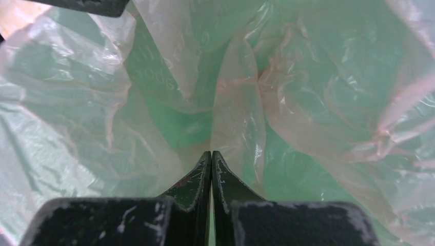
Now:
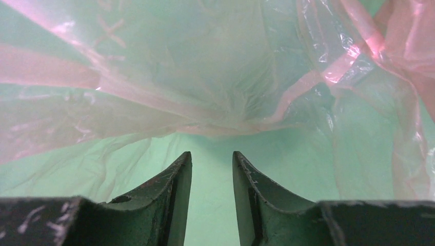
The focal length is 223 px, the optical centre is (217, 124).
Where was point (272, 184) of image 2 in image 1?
on the gripper
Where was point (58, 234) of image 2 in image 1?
on the gripper
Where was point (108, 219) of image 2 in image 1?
on the gripper
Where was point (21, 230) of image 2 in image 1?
on the gripper
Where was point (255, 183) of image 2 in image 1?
on the gripper
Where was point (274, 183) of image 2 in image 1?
on the gripper
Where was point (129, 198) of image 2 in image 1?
on the gripper
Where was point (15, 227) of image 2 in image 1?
on the gripper
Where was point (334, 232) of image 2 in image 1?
on the gripper
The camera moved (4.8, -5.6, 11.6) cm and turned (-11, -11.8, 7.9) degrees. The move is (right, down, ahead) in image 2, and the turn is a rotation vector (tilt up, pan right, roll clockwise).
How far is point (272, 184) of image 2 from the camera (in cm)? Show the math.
In image 1: it moves with the camera, so can't triangulate
Depth ≈ 9.0 cm
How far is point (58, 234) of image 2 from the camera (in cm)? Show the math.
In image 1: it moves with the camera, so can't triangulate
Depth ≈ 2.9 cm
